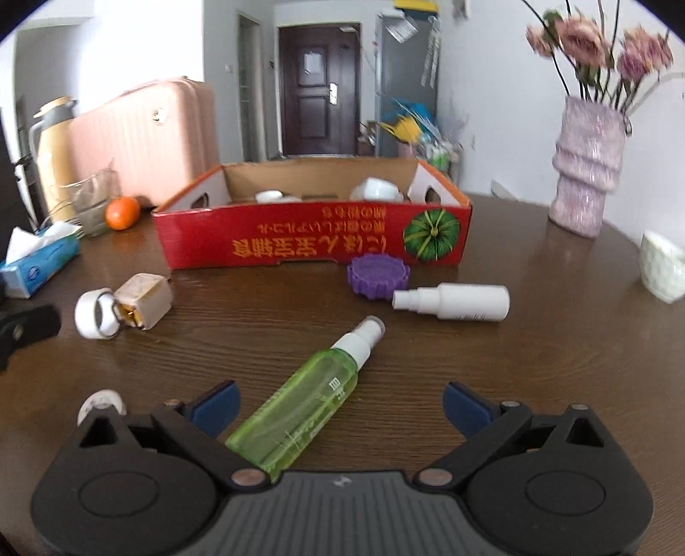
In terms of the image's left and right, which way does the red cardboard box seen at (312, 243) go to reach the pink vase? right
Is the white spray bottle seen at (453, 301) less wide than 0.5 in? No
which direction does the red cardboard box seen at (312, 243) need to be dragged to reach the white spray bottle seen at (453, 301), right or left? right
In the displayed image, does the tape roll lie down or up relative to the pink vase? down
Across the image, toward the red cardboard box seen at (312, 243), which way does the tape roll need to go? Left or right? right
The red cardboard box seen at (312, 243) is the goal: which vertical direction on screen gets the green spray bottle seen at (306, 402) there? up
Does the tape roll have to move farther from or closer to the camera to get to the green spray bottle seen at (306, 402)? closer
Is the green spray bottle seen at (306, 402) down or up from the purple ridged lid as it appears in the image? down
